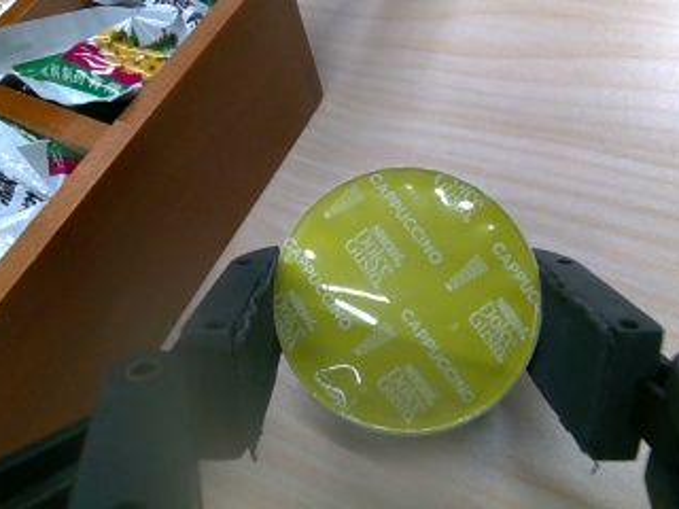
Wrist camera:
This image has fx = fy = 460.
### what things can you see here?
a coffee capsule, gripper fingers, a divided wooden box, shiny packets, a light wood surface

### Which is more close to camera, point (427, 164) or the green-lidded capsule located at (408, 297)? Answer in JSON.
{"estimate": "green-lidded capsule located at (408, 297)"}

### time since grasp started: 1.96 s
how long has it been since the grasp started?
1.96 s

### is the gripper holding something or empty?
it looks closed around a round coffee capsule.

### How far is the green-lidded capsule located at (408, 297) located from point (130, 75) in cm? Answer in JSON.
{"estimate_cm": 9.4}

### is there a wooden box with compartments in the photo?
yes, there's a brown wooden one on the left.

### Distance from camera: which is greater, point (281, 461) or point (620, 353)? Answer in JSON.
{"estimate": "point (281, 461)"}

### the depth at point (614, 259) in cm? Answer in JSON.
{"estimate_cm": 12.1}

